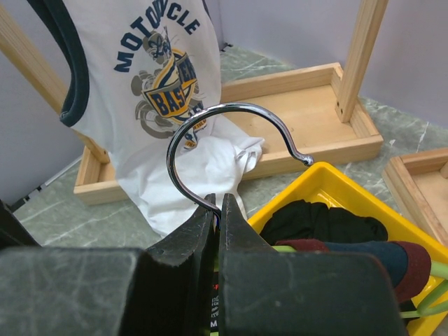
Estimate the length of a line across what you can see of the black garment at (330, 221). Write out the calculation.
Real span ≈ 16.1 cm
Endpoints: (266, 223), (376, 220)
Span in pixels = √((376 − 266)² + (223 − 220)²) = 110 px
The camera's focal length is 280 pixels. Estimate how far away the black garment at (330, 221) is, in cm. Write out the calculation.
Distance from the camera = focal length × real span / span in pixels = 280 × 16.1 / 110 = 41.0 cm
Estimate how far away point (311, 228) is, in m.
0.41
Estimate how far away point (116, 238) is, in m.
0.50
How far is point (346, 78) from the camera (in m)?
0.51
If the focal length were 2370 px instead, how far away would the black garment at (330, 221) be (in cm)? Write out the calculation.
Distance from the camera = focal length × real span / span in pixels = 2370 × 16.1 / 110 = 346.9 cm
